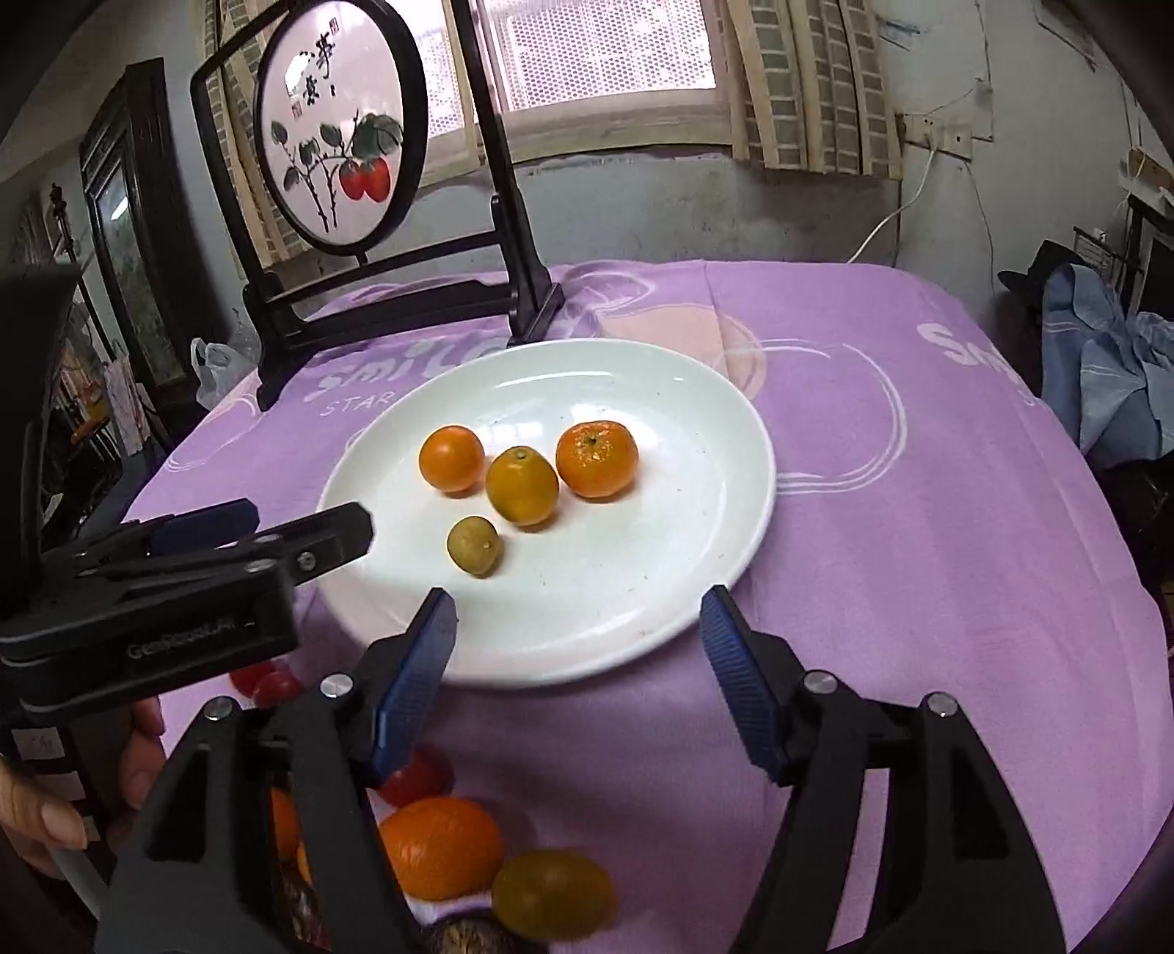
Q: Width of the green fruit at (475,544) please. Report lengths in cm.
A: 2.6cm.
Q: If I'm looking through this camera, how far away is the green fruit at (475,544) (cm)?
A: 20.6cm.
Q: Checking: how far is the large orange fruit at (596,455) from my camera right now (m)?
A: 0.225m.
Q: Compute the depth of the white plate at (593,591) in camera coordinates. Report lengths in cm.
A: 20.0cm.
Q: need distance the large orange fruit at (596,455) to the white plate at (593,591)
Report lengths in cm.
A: 6.7cm.
